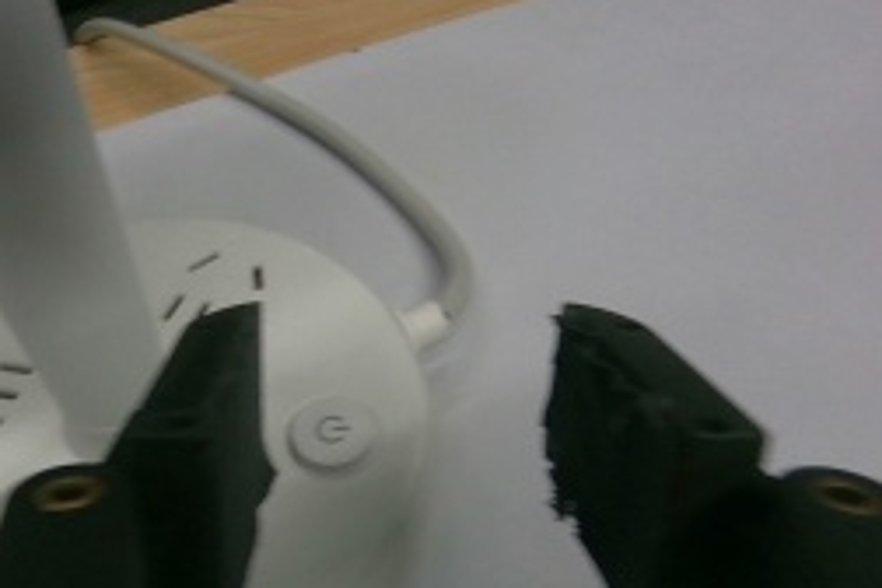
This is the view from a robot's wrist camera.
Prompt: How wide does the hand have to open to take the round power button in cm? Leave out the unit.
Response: 1.6

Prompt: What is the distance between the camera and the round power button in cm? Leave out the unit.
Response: 14.4

